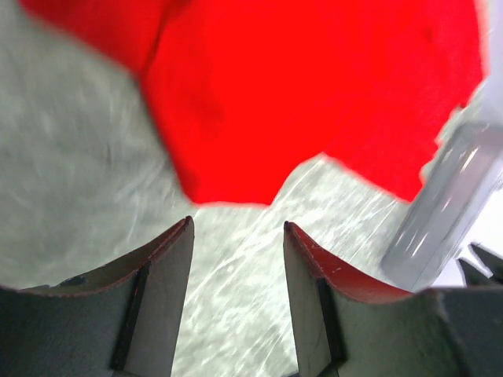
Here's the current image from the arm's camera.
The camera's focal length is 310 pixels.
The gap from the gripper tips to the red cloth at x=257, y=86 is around 10.1 cm.
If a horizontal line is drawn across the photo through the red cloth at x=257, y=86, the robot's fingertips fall below it.
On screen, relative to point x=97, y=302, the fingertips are higher.
